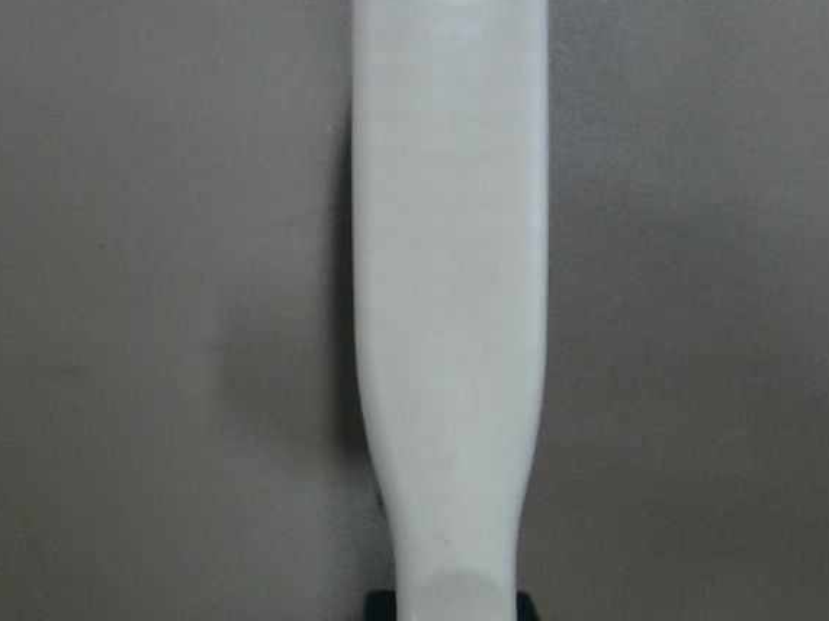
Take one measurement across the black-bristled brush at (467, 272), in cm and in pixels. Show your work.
True size ~ 3.6 cm
Opposite edges: (353, 272), (546, 272)
Size in pixels = 546 - 353 = 193 px
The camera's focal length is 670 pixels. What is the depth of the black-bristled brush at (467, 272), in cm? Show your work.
Distance from the camera = focal length * true size / size in pixels = 670 * 3.6 / 193 = 12.5 cm
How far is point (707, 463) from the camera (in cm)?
20.3
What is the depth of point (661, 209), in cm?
20.7
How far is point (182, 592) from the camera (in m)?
0.210
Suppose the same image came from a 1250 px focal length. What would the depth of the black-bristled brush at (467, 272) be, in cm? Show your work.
Distance from the camera = focal length * true size / size in pixels = 1250 * 3.6 / 193 = 23.3 cm
